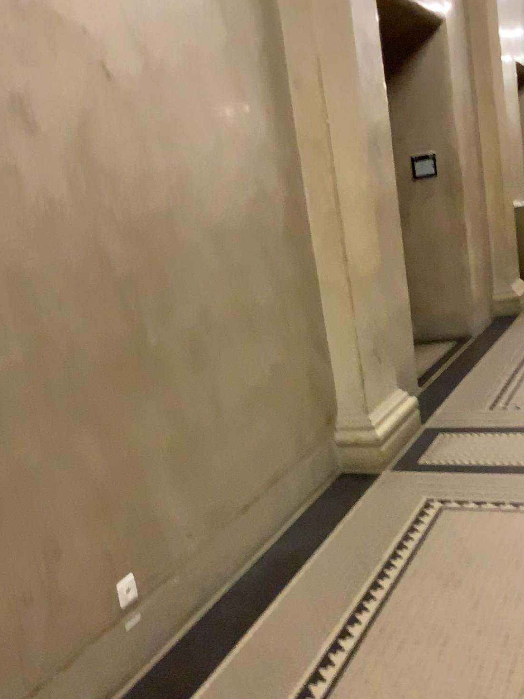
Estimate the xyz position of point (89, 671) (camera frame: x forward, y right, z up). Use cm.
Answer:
(231, -53, -99)

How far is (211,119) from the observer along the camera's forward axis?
3118mm

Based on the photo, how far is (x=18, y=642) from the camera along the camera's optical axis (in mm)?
2080

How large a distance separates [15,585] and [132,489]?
0.55 meters

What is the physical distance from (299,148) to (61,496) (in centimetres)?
223

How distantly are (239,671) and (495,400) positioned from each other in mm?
2919

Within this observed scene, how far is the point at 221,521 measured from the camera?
3.03 meters

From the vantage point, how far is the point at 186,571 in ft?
9.20

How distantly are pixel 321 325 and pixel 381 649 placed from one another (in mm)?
1883

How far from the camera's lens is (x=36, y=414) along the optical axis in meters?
2.18

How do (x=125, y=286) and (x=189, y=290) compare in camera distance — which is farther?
(x=189, y=290)

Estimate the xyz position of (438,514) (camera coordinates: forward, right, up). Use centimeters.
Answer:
(329, 78, -73)

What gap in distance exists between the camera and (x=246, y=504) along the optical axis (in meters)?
3.21

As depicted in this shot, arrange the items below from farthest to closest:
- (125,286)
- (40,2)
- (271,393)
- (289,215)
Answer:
(289,215)
(271,393)
(125,286)
(40,2)

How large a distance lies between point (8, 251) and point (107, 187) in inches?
20.2

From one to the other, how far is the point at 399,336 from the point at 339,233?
117 centimetres

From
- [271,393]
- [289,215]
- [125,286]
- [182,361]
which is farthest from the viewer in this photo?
[289,215]

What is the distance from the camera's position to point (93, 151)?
247 centimetres

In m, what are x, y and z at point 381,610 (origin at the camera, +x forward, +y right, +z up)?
(2.59, 0.42, -0.91)

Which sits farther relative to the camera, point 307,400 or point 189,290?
point 307,400

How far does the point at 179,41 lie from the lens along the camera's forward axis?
2934 mm

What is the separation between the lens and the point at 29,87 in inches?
88.0

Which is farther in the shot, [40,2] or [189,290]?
[189,290]
